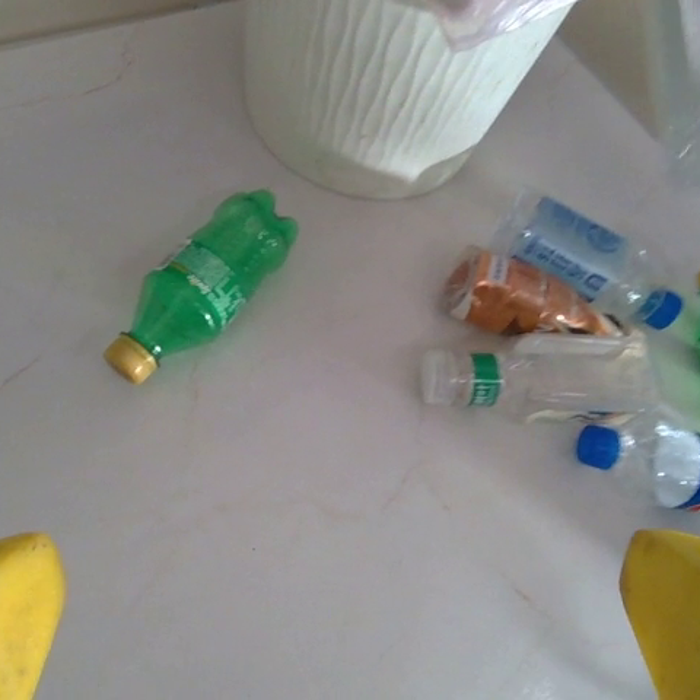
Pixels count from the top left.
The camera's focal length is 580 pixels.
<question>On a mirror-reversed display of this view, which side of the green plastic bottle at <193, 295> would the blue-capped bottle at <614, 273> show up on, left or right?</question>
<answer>left</answer>
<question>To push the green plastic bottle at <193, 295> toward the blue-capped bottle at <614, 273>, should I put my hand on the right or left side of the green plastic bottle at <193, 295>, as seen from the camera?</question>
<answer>left</answer>
